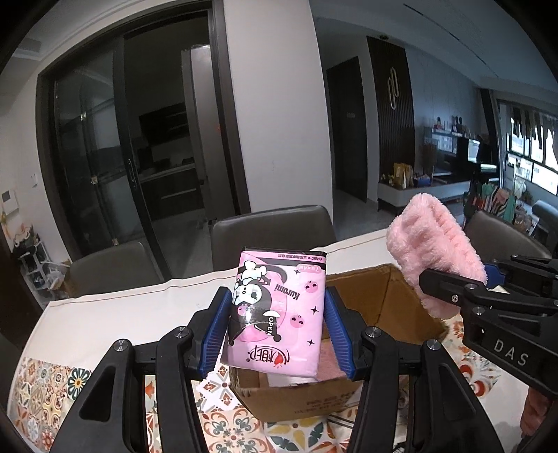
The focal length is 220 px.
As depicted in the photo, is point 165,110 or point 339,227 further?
point 165,110

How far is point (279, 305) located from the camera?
0.338 feet

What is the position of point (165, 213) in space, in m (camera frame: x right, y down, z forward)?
(-1.690, -0.366, 2.943)

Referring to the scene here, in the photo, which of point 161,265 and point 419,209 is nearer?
point 419,209

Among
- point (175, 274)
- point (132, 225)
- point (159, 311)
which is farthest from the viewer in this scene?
point (175, 274)

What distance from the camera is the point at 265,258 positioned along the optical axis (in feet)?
0.38

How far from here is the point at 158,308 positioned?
17.65 inches

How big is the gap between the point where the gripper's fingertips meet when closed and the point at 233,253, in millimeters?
486

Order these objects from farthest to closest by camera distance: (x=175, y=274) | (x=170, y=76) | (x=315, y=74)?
(x=170, y=76) → (x=175, y=274) → (x=315, y=74)

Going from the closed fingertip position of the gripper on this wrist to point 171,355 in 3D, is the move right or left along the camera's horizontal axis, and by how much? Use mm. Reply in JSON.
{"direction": "left", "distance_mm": 36}

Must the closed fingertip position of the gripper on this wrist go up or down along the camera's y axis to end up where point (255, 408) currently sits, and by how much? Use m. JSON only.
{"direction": "down", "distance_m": 0.147}

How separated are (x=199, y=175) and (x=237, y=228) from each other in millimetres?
1027

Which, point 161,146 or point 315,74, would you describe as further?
point 161,146

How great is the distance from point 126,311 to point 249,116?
1134mm

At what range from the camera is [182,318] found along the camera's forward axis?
42.0 cm

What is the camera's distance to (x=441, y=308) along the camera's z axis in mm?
113

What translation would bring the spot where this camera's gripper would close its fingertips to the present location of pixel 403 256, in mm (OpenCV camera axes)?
(89, -21, 1)

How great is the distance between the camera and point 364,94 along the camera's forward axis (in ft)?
6.75

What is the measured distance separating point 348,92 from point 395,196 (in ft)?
5.27

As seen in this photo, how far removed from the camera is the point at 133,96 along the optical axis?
85.90 inches

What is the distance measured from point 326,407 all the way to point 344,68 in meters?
3.35

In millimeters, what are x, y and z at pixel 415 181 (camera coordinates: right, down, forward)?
(1636, -663, 2093)

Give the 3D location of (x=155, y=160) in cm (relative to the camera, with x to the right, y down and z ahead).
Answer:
(-192.6, -121.6, 287.4)

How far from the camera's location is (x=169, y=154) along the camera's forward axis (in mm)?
2886

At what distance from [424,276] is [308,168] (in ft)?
4.25

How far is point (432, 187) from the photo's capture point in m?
2.09
